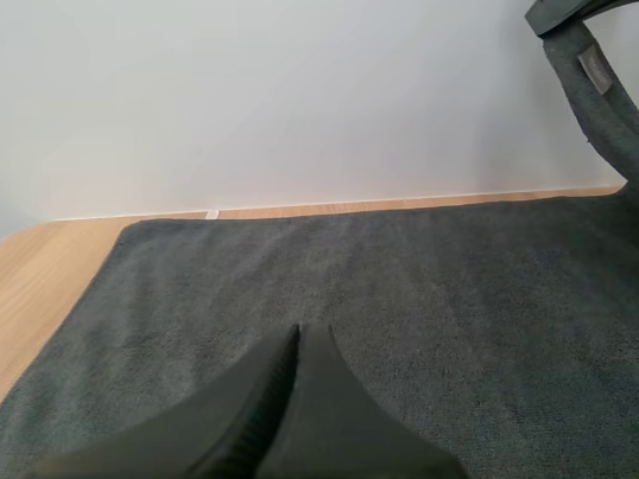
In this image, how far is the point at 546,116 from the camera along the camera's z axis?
0.435 m

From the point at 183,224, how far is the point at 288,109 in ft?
0.510

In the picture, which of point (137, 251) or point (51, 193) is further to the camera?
point (51, 193)

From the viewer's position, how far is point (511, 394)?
0.849 ft

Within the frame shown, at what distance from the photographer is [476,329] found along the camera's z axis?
30.7 centimetres

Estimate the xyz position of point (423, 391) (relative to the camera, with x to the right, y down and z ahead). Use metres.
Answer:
(0.061, 0.089, 0.268)

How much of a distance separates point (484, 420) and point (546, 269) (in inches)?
6.31

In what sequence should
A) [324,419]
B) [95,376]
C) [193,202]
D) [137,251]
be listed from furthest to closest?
[193,202] > [137,251] > [95,376] > [324,419]

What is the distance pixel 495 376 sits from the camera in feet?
0.888

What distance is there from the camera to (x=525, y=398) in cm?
25.5

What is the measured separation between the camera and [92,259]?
0.445 m

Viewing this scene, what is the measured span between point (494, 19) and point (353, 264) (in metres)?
0.249

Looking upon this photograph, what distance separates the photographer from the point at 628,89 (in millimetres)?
416

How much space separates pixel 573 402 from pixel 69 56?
0.480 metres

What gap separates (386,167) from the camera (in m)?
0.474

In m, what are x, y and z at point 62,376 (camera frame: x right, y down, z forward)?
(-0.168, 0.090, 0.315)

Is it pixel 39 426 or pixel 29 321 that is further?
pixel 29 321

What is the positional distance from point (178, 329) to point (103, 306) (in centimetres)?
7.7

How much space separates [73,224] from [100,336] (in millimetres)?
216

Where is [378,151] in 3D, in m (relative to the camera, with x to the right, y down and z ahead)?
(0.060, -0.090, 0.464)

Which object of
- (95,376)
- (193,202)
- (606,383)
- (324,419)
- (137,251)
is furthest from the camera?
(193,202)

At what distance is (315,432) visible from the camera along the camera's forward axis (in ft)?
0.216

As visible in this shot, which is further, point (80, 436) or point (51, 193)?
point (51, 193)
